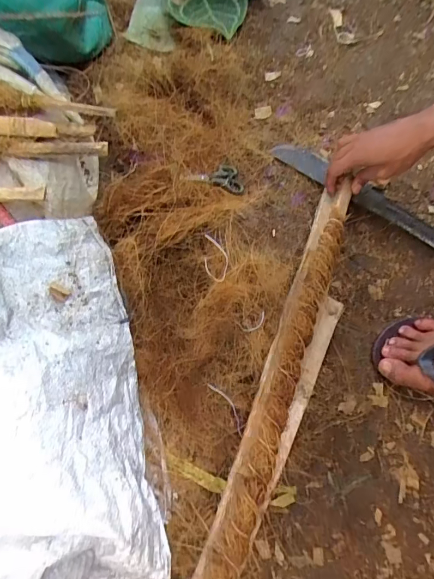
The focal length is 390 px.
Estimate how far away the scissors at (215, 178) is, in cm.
64.2
